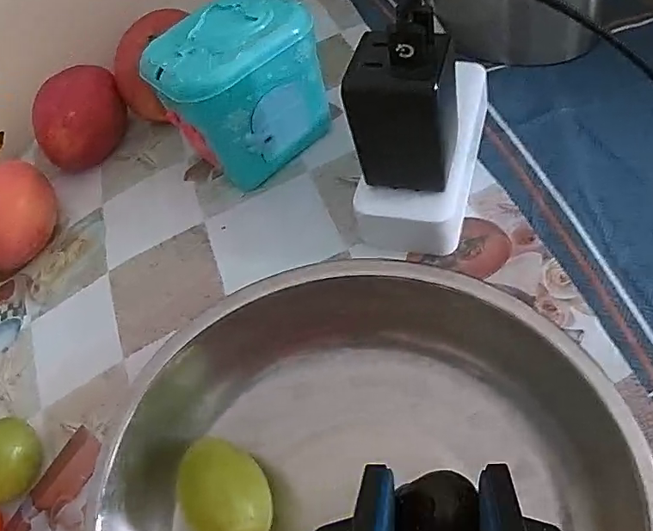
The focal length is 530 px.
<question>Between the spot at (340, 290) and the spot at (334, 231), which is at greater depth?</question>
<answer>spot at (334, 231)</answer>
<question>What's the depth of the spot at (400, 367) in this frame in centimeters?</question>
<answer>22.2</answer>
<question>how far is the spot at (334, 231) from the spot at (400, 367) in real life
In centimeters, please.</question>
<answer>8.5</answer>
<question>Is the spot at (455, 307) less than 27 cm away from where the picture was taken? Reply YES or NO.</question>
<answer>YES</answer>
